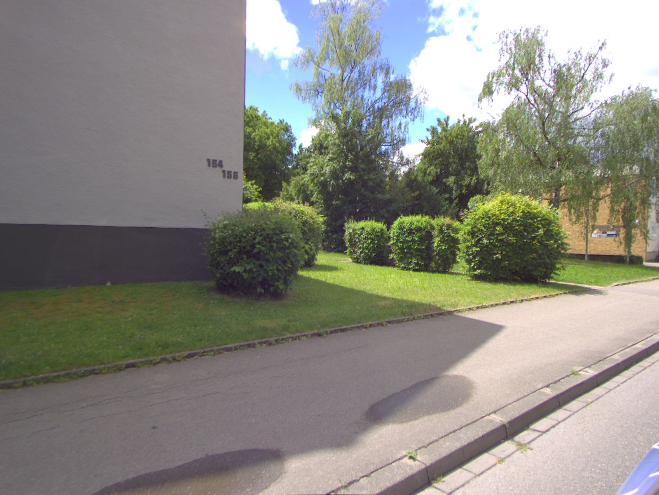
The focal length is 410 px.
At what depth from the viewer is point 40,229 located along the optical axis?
23.8 ft

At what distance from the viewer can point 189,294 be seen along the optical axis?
7.23m

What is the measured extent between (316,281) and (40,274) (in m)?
5.58

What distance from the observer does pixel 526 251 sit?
11674 millimetres

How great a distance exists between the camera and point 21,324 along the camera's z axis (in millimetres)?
5073

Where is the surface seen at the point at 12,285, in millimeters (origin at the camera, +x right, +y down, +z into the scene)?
(-5350, 608, 7028)

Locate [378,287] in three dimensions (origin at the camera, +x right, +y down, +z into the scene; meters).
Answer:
(1.19, 0.94, 9.90)

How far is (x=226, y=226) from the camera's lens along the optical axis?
756 centimetres

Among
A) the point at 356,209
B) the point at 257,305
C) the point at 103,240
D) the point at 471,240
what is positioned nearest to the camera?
the point at 257,305

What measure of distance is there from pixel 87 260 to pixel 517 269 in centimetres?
1136

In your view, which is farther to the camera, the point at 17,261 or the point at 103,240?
the point at 103,240

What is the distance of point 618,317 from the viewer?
25.0ft

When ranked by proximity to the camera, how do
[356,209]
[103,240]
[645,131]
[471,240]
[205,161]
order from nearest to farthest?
[103,240] → [205,161] → [471,240] → [645,131] → [356,209]

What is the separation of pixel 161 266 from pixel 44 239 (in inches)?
79.6

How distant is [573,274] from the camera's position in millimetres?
15027

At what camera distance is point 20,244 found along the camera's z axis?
7109 mm

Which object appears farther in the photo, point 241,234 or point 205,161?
point 205,161

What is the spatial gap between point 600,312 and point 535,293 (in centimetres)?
205

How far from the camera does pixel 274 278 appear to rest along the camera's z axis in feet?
24.5

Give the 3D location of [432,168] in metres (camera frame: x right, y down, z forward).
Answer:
(8.55, -6.28, 33.62)

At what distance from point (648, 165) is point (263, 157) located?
1144 inches

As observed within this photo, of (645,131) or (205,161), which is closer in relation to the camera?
(205,161)

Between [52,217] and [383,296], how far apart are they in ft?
20.9
